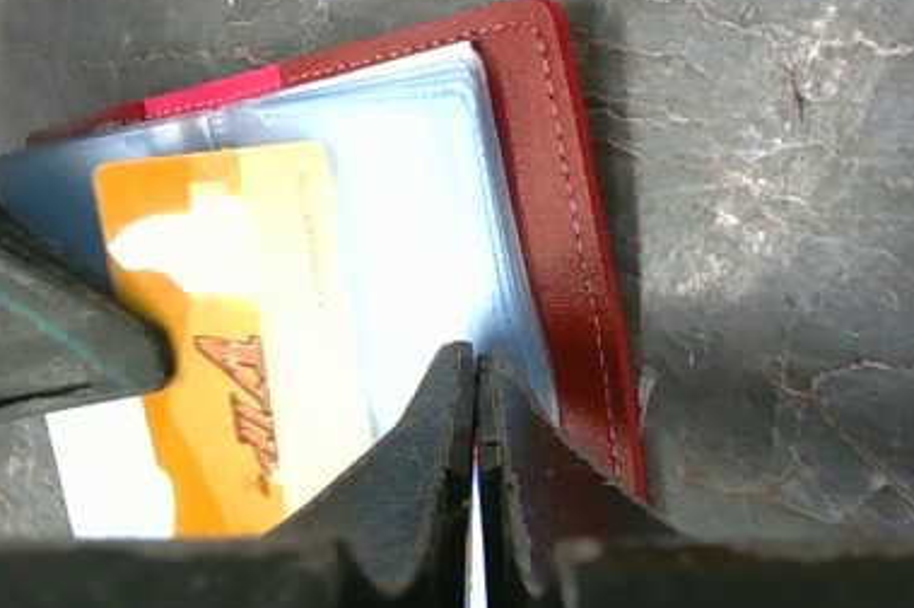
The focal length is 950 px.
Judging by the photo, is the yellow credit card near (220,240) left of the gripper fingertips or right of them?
Left
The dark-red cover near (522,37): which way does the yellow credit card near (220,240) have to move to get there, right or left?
Right
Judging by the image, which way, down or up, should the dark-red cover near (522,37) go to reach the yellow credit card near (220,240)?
Down
